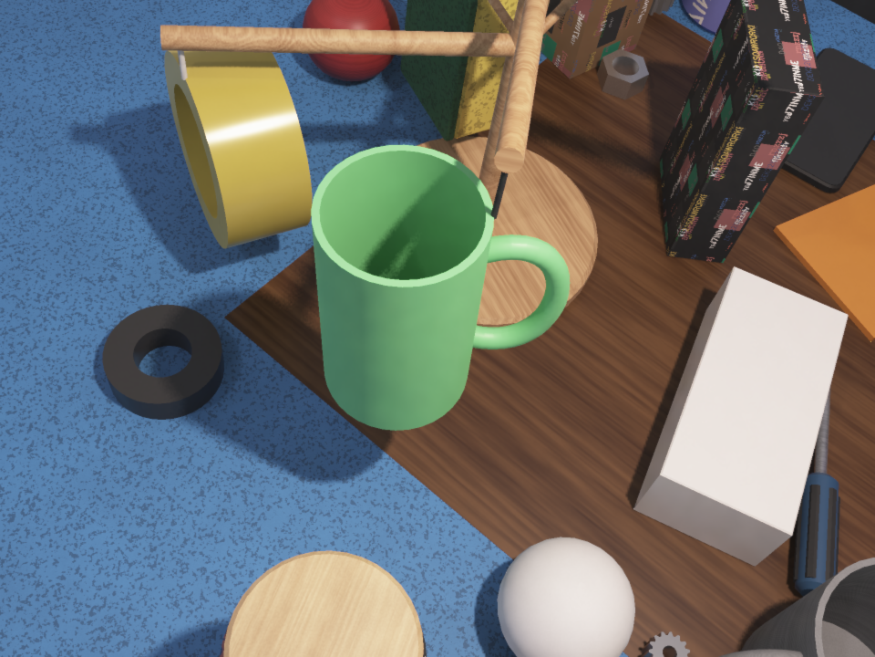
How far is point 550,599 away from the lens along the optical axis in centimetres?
43.2

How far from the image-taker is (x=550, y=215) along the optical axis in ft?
2.038

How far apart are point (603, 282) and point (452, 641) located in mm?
253

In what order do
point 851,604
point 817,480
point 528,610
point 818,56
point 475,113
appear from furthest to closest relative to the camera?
point 818,56 > point 475,113 > point 817,480 > point 851,604 > point 528,610

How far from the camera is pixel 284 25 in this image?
2.337ft

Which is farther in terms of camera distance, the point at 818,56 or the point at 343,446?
the point at 818,56

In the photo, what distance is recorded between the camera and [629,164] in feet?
2.211

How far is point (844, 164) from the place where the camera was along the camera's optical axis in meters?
0.687

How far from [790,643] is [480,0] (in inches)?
14.61

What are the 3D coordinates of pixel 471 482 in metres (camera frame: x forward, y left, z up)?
(0.527, -0.019, -0.086)

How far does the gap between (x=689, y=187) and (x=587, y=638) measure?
11.88 inches

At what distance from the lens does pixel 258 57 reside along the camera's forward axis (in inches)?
19.39

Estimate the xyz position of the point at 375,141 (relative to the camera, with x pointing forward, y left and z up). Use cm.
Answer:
(65.8, 4.4, 13.0)

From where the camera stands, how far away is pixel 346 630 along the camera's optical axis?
33.7 cm

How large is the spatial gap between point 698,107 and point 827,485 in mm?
246

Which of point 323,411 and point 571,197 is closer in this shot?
point 323,411

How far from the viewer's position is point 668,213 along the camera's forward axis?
0.640 m
